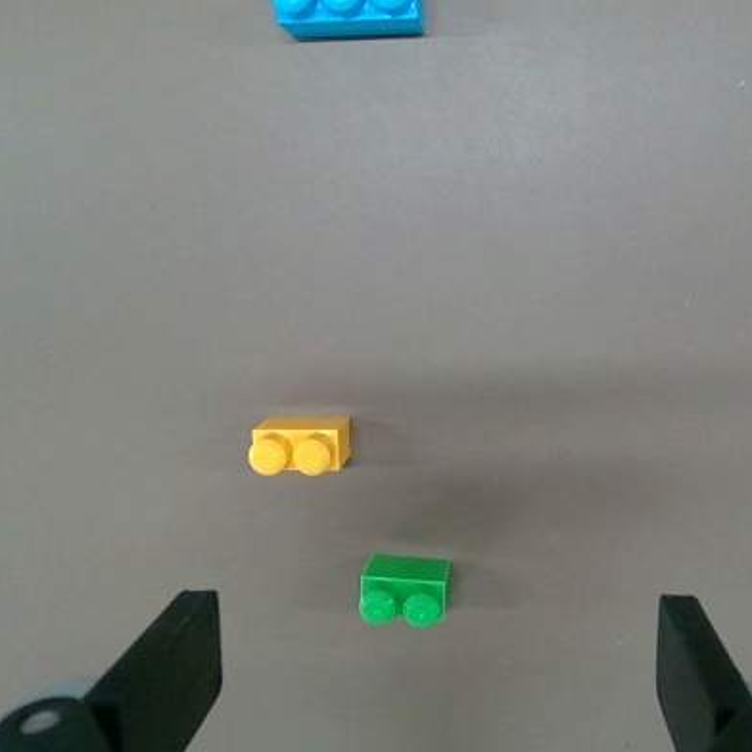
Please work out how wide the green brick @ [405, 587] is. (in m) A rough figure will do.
0.06m
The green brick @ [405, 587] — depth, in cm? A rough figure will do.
54cm
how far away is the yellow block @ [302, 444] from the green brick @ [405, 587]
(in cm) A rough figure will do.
13cm
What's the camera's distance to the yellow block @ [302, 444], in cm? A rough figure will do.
52cm
